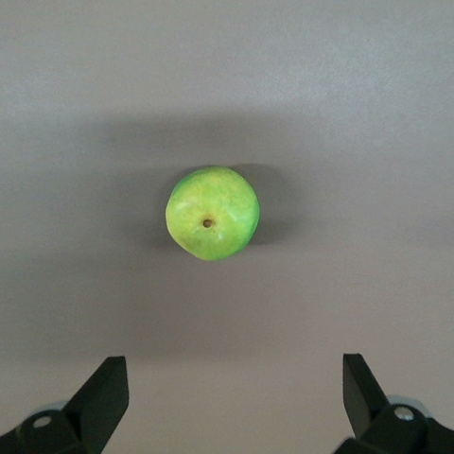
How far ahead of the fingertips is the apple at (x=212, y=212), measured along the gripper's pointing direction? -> 14.5 centimeters along the approach axis.
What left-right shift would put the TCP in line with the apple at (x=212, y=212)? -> My estimate is 2.6 centimeters to the left.
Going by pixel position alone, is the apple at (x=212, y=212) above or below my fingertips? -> In the image, the apple at (x=212, y=212) is above the fingertips.
